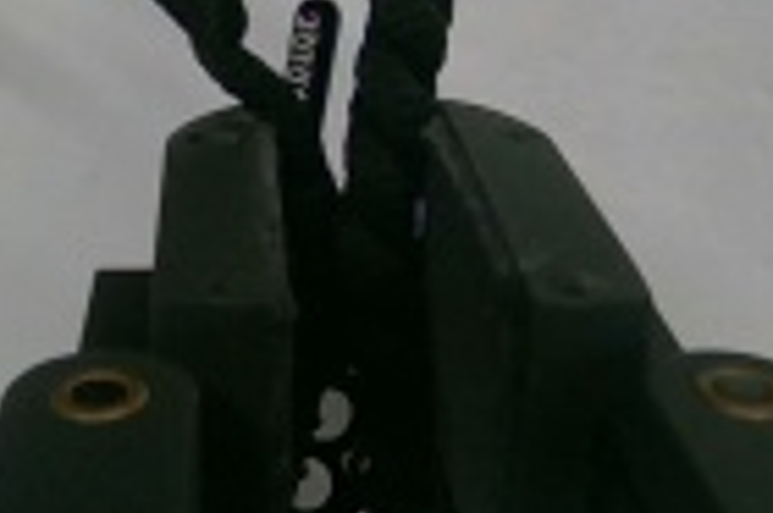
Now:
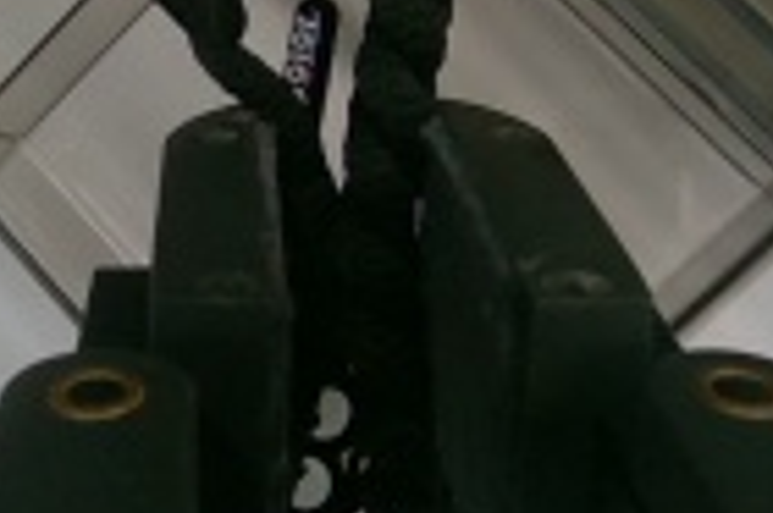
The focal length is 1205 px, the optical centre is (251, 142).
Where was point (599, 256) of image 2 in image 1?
on the gripper
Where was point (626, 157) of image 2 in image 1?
out of view
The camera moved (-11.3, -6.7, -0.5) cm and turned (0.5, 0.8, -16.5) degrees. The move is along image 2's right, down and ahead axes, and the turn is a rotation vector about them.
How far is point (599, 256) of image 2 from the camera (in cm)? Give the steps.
Match in image 1: it moves with the camera, so can't triangulate
Depth by eye: about 7.8 cm
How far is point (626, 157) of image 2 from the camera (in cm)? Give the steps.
Match in image 1: out of view, so can't triangulate
Depth by eye: about 20.9 cm
